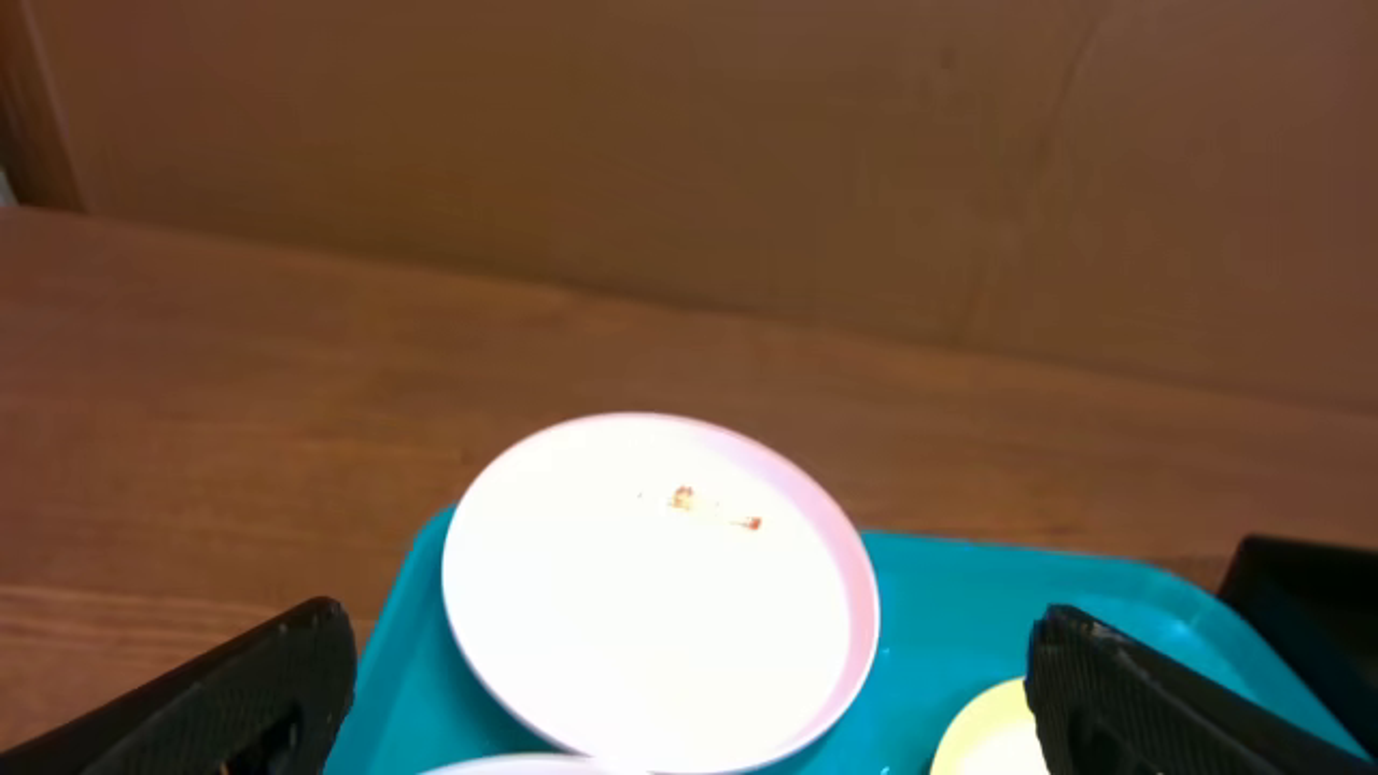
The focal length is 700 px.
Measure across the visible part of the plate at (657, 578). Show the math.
Actual size: about 18.0 cm
Opposite edges: (446, 539), (874, 646)
Size in the image = sqrt((874 - 446)^2 + (646 - 539)^2) = 441 px
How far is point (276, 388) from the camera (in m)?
0.409
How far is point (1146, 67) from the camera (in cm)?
52.4
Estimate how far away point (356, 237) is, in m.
0.602
